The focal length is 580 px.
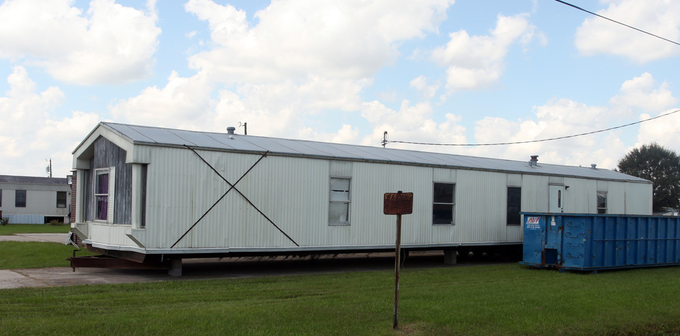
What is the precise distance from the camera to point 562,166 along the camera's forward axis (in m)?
23.3

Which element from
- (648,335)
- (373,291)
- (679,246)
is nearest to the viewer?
(648,335)

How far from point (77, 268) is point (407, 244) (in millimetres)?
8473

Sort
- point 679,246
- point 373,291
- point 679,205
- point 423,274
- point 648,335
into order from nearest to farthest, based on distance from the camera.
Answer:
point 648,335 < point 373,291 < point 423,274 < point 679,246 < point 679,205

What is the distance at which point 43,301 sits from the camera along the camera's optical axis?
908cm

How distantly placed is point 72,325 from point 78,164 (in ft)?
31.4

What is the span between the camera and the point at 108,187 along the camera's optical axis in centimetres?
1444

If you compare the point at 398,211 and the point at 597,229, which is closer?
the point at 398,211

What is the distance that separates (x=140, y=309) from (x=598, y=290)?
29.5 ft

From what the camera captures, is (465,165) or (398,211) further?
(465,165)

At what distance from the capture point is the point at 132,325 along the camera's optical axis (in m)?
7.51

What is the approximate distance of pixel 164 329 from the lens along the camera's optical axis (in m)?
7.40

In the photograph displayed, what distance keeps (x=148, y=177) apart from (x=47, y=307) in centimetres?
464

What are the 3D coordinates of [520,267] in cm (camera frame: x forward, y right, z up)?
(1674, 531, -291)

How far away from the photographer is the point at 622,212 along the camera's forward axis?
22293 mm

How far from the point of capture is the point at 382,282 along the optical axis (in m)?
12.4

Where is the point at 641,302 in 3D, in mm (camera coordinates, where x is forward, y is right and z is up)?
(10762, 5767, -2563)

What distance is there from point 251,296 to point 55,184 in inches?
1369

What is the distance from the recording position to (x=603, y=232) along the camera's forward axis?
15.5 m

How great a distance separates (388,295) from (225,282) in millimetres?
3544

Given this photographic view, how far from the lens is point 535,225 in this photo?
16.4 m

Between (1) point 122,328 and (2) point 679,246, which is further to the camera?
(2) point 679,246

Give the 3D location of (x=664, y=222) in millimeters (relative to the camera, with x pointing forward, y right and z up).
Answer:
(17327, 9962, -1677)
